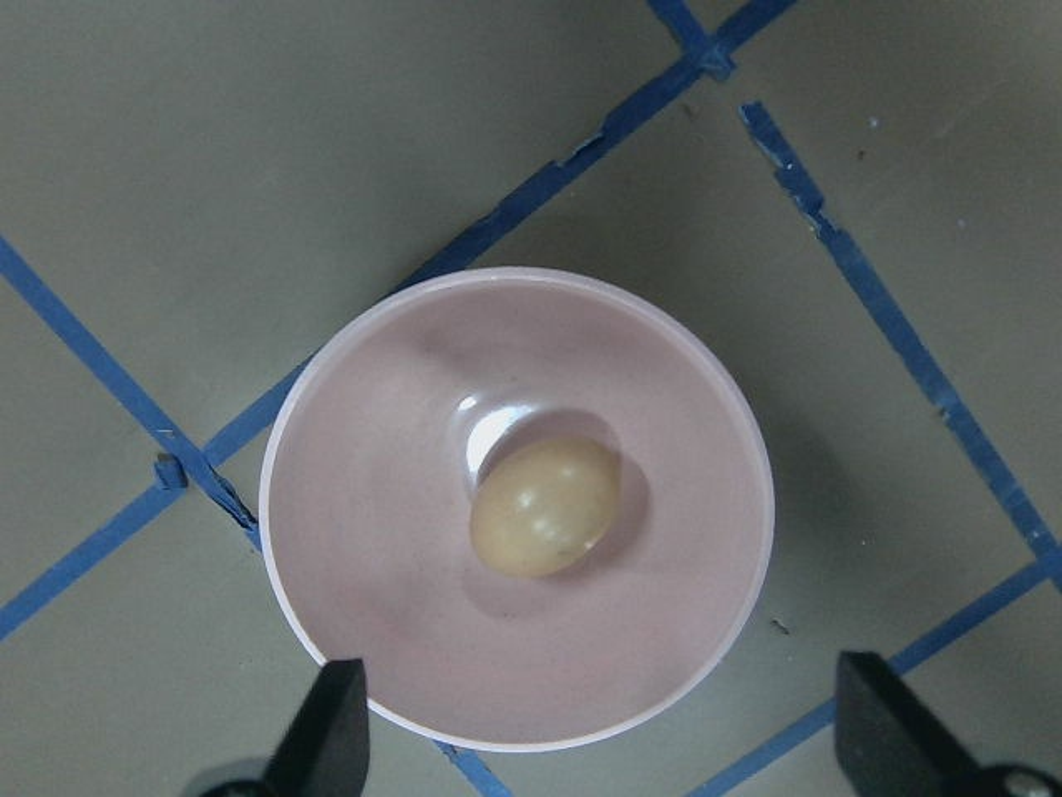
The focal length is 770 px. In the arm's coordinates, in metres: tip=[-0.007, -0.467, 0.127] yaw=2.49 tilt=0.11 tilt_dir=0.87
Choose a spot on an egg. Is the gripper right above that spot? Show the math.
Egg: at (548, 502)
Spot straight below the gripper: (574, 517)
Error right in the picture ≈ -0.009 m
Error up in the picture ≈ 0.005 m
Picture right, in the arm's axes = (cos(yaw), sin(yaw)) = (cos(2.49), sin(2.49)) = (-0.795, 0.606)
Picture up, in the arm's axes = (-sin(yaw), cos(yaw)) = (-0.606, -0.795)
Move = error right × picture right + error up × picture up = -0.009 × (-0.795, 0.606) + 0.005 × (-0.606, -0.795) = (0.004, -0.009) m
New position = tip + move = (-0.007, -0.467) + (0.004, -0.009) = (-0.003, -0.476) m
Distance to move = √(0.004² + (-0.009)²) = 0.010 m
Lined up (within 0.02 m)? 0.010 < 0.02, so yes
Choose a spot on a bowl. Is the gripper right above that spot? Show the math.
Bowl: at (470, 366)
Spot straight below the gripper: (574, 517)
Error right in the picture ≈ -0.036 m
Error up in the picture ≈ 0.046 m
Picture right, in the arm's axes = (cos(yaw), sin(yaw)) = (cos(2.49), sin(2.49)) = (-0.795, 0.606)
Picture up, in the arm's axes = (-sin(yaw), cos(yaw)) = (-0.606, -0.795)
Move = error right × picture right + error up × picture up = -0.036 × (-0.795, 0.606) + 0.046 × (-0.606, -0.795) = (0.001, -0.058) m
New position = tip + move = (-0.007, -0.467) + (0.001, -0.058) = (-0.006, -0.525) m
Distance to move = √(0.001² + (-0.058)²) = 0.058 m
Lined up (within 0.02 m)? 0.058 ≥ 0.02, so no
